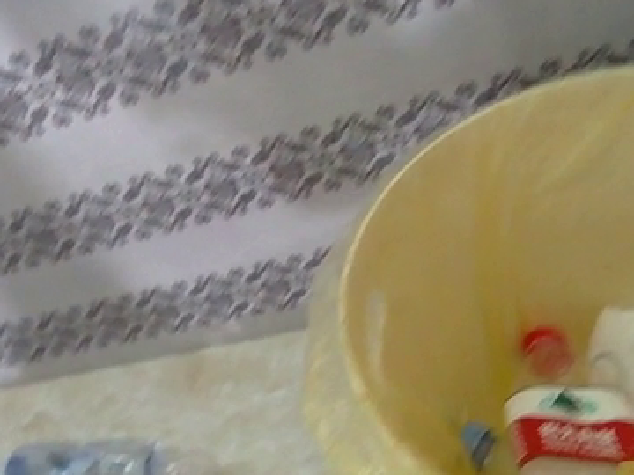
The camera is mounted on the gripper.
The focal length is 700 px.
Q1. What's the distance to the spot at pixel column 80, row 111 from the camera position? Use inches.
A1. approximately 20.6 in

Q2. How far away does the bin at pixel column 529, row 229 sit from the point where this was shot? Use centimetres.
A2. approximately 44.5 cm

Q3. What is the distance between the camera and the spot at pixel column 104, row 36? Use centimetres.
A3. approximately 47.8 cm

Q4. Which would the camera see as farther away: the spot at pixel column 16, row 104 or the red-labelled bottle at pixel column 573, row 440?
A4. the spot at pixel column 16, row 104

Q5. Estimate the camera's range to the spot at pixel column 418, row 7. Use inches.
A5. approximately 18.5 in

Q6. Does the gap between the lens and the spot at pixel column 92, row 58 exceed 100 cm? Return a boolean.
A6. false

